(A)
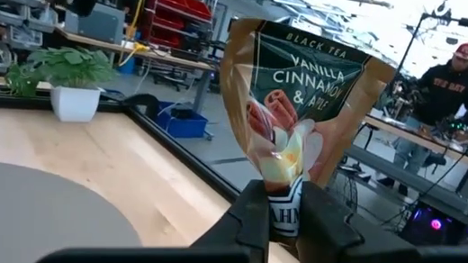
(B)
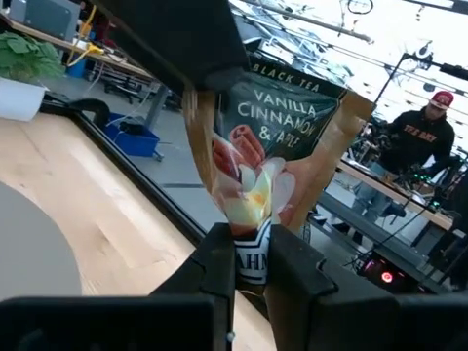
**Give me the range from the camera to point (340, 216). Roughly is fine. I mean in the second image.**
250 centimeters.

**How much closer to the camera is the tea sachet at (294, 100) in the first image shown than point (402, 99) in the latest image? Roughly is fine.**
336 centimeters.

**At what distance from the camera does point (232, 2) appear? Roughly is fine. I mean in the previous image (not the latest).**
507 centimeters.

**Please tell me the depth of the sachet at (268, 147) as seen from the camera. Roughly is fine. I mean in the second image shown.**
11 centimeters.

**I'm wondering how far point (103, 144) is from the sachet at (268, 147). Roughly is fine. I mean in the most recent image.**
52 centimeters.

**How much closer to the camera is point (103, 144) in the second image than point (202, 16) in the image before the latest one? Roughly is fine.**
356 centimeters.

